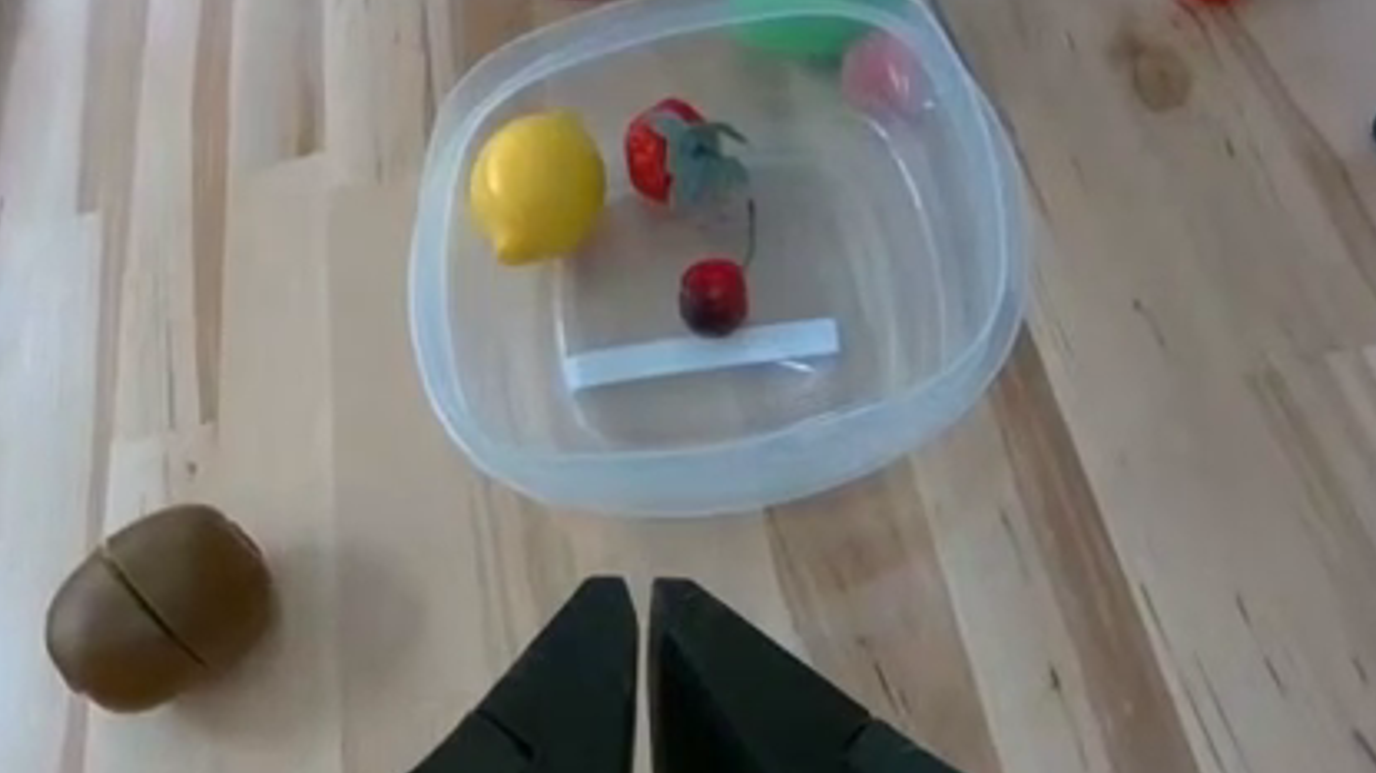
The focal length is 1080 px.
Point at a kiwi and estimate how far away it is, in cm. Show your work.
Location: (164, 605)
Edge pixels: (116, 536), (197, 680)
Span in the image = √((197 − 116)² + (680 − 536)²) = 165 px
True span ≈ 4.8 cm
Depth = focal length × true span ÷ span in the image = 1080 × 4.8 ÷ 165 = 31.4 cm
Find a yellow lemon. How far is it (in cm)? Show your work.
Location: (538, 184)
Edge pixels: (538, 114), (538, 260)
Span in the image = 260 − 114 = 146 px
True span ≈ 4.6 cm
Depth = focal length × true span ÷ span in the image = 1080 × 4.6 ÷ 146 = 34.0 cm
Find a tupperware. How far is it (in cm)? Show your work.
Location: (634, 419)
Edge pixels: (412, 324), (1016, 172)
Span in the image = √((1016 − 412)² + (324 − 172)²) = 623 px
True span ≈ 20.7 cm
Depth = focal length × true span ÷ span in the image = 1080 × 20.7 ÷ 623 = 35.9 cm
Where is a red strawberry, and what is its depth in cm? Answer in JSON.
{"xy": [641, 137], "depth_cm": 35.6}
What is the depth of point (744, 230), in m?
0.363
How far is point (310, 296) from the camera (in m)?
0.398
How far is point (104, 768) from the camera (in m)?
0.334
